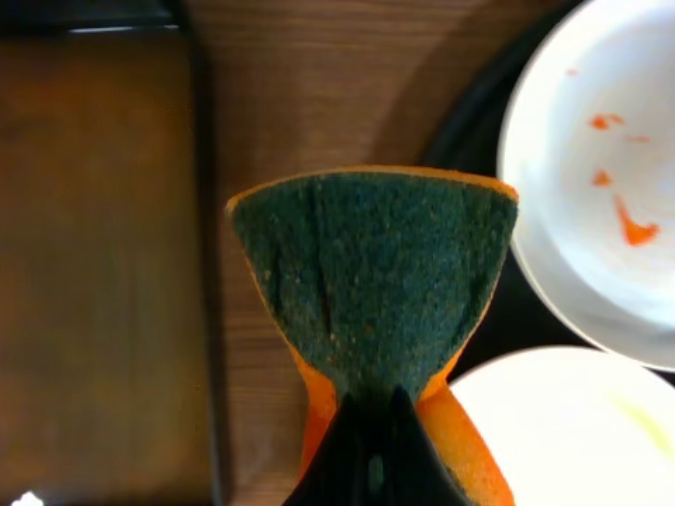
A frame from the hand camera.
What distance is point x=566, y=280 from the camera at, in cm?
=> 21.1 centimeters.
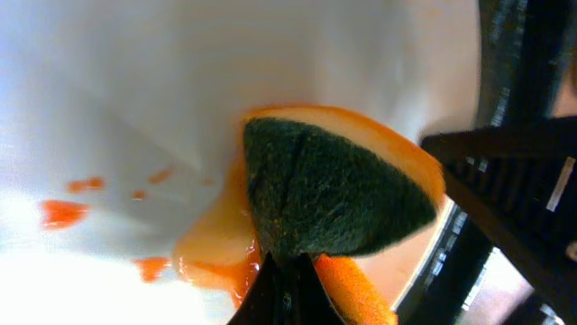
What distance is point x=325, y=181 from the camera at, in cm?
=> 8.5 centimeters.
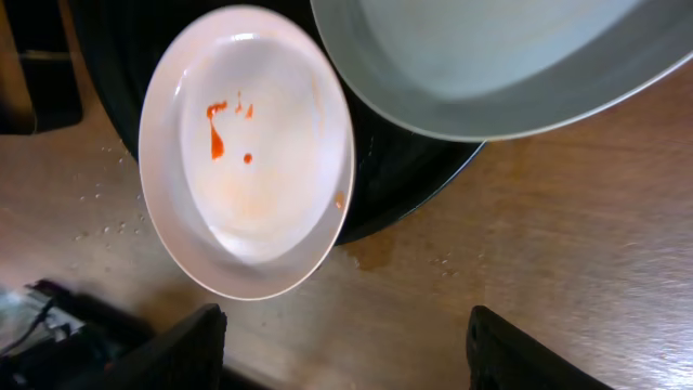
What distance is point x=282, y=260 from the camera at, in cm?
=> 23.8 centimeters.
